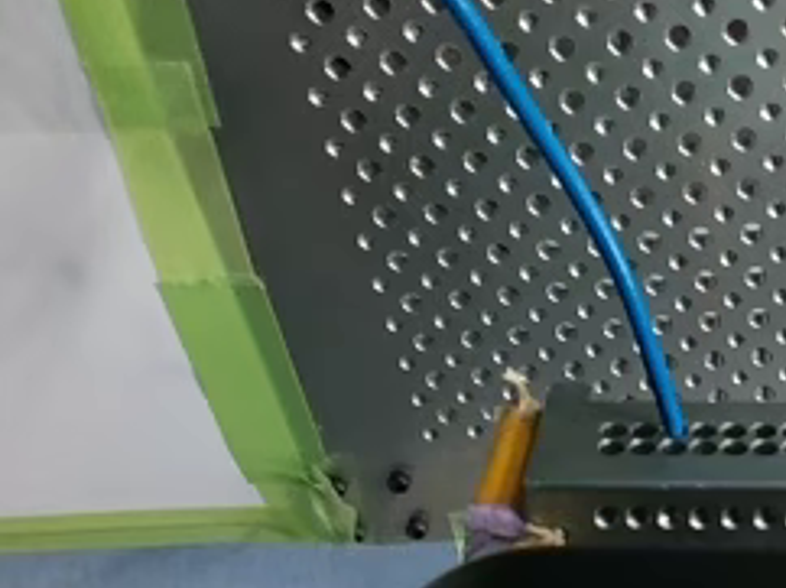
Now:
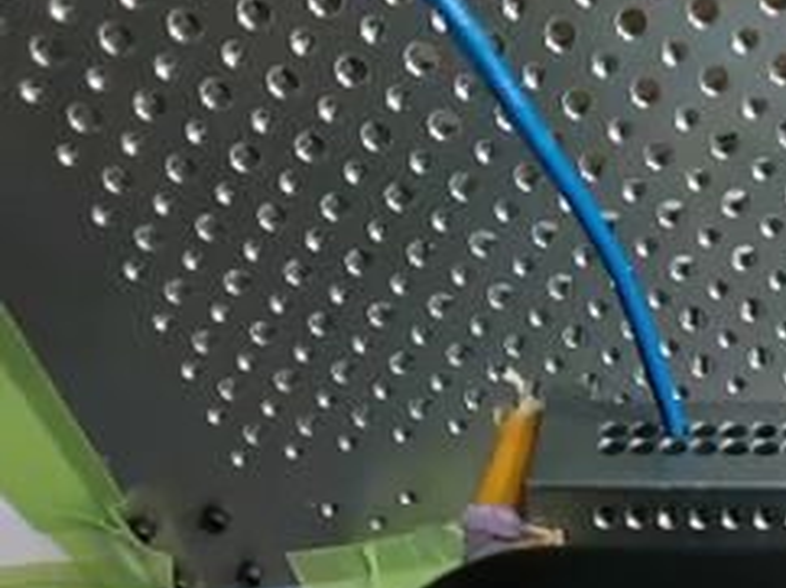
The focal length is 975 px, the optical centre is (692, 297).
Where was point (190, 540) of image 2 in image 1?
[372, 498]
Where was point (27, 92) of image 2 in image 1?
[328, 146]
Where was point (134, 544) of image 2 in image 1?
[330, 497]
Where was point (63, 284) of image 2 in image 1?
[322, 290]
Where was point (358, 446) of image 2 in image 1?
hidden
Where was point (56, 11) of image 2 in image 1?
[366, 90]
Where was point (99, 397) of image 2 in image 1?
[329, 379]
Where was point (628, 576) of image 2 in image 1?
on the gripper
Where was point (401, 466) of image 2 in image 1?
hidden
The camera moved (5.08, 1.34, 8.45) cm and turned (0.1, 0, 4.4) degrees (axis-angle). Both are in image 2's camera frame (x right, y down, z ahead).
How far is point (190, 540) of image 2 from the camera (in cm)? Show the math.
Match in image 1: (372, 498)
Lens distortion: small
Corrected for the turn = (372, 498) rotated by (-0.1, 0, -4.4) degrees = (388, 524)
Disparity in x = 388 - 190 = 198 px
Pixels from centre = 388 - 692 = -304 px
Depth = (focal length · move right - pixels from centre · move ahead) / disparity = (975 · 5.08 - (-304) · 8.45) / 198 = (4953 - (-2568.8)) / 198 = 7521.8 / 198 = 38.0 cm
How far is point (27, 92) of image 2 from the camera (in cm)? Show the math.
Match in image 1: (328, 146)
Lens distortion: small
Corrected for the turn = (328, 146) rotated by (-0.1, 0, -4.4) degrees = (318, 176)
Disparity in x = 318 - 27 = 291 px
Pixels from centre = 318 - 692 = -374 px
Depth = (focal length · move right - pixels from centre · move ahead) / disparity = (975 · 5.08 - (-374) · 8.45) / 291 = (4953 - (-3160.3)) / 291 = 8113.3 / 291 = 27.9 cm
